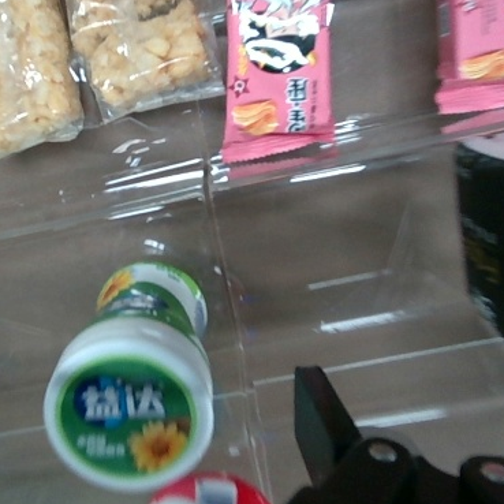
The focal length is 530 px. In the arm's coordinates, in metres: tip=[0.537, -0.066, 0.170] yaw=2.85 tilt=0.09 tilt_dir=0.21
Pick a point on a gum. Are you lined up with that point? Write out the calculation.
Gum: pixel (130, 396)
Where the gripper would land: (150, 357)
Gap right in the image ≈ -0.006 m
Gap up in the image ≈ -0.013 m
Image right, in the arm's axes = (cos(yaw), sin(yaw)) = (cos(2.85), sin(2.85)) = (-0.958, 0.287)
Image up, in the arm's axes = (-sin(yaw), cos(yaw)) = (-0.287, -0.958)
Move = gap right · image right + gap up · image up = -0.006 · (-0.958, 0.287) + (-0.013) · (-0.287, -0.958) = (0.009, 0.011) m
Target = tip + move = (0.537, -0.066) + (0.009, 0.011) = (0.546, -0.055) m
Length of the move = √(0.009² + 0.011²) = 0.014 m
Lined up (within 0.02 m)? 0.014 < 0.02, so yes
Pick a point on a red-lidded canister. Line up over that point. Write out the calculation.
Red-lidded canister: pixel (208, 499)
Where the gripper would land: (150, 357)
Gap right in the image ≈ 0.017 m
Gap up in the image ≈ -0.057 m
Image right, in the arm's axes = (cos(yaw), sin(yaw)) = (cos(2.85), sin(2.85)) = (-0.958, 0.287)
Image up, in the arm's axes = (-sin(yaw), cos(yaw)) = (-0.287, -0.958)
Move = gap right · image right + gap up · image up = 0.017 · (-0.958, 0.287) + (-0.057) · (-0.287, -0.958) = (0.000, 0.059) m
Target = tip + move = (0.537, -0.066) + (0.000, 0.059) = (0.537, -0.007) m
Length of the move = √(0.000² + 0.059²) = 0.059 m
Already lined up (within 0.02 m)? 0.059 ≥ 0.02, so no
